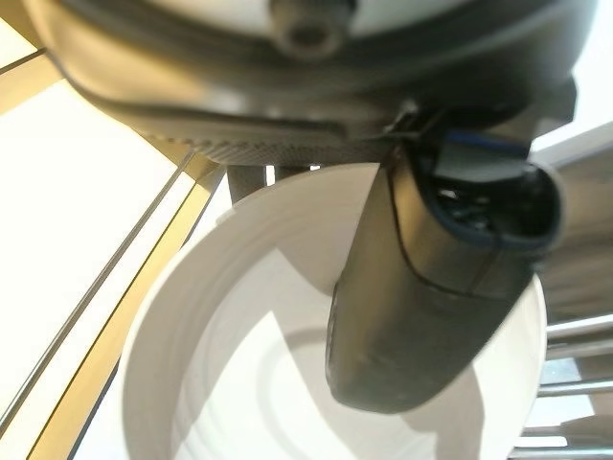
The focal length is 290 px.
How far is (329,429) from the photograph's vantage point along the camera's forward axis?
0.125m

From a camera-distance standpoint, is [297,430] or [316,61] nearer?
[316,61]

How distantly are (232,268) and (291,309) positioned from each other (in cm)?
3.1

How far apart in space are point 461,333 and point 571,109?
6.3 centimetres

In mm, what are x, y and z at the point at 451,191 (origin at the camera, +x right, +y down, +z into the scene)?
(23, -9, 51)

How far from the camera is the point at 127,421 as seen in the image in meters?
0.096

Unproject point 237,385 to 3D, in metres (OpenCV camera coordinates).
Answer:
(-0.036, 0.061, 0.127)

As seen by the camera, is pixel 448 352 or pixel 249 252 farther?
pixel 249 252

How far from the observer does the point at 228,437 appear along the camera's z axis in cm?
11.9

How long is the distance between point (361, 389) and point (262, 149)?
2.89 inches

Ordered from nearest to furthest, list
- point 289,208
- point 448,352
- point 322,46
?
point 322,46 → point 448,352 → point 289,208

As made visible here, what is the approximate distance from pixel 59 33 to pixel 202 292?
8.4 centimetres

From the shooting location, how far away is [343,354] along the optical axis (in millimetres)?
82

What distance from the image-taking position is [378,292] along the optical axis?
0.063 meters

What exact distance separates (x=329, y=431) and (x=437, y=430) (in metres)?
0.051

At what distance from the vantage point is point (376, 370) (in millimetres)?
77

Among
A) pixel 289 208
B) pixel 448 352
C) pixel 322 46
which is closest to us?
pixel 322 46

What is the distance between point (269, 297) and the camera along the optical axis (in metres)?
0.125

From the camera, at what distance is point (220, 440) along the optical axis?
0.117 m

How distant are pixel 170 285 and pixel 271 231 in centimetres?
3.9

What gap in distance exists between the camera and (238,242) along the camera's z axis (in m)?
0.109

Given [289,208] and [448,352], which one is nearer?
[448,352]

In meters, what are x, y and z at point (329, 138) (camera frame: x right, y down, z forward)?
(0.002, -0.022, 0.061)
